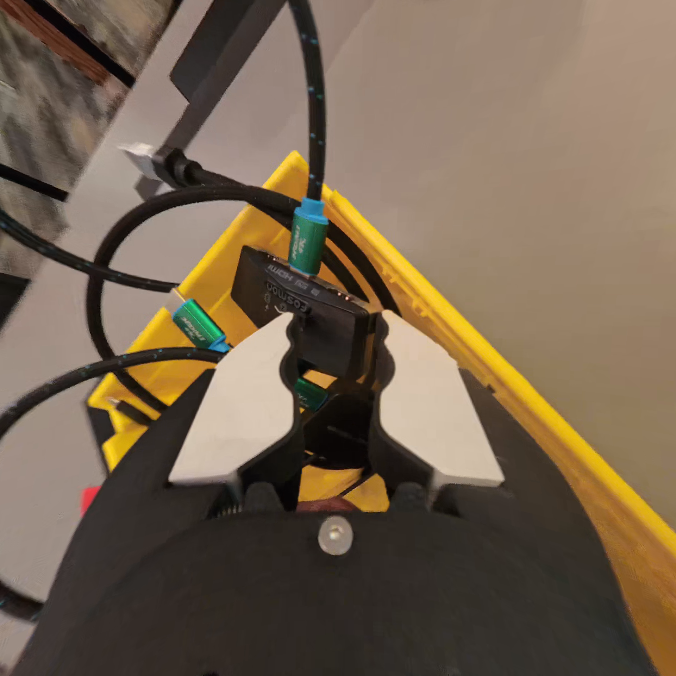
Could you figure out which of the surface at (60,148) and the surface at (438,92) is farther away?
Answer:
The surface at (60,148).
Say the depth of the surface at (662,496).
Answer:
14.9 cm.
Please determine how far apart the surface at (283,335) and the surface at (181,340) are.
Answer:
13.1 cm.
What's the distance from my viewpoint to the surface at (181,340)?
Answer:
20.1 cm.
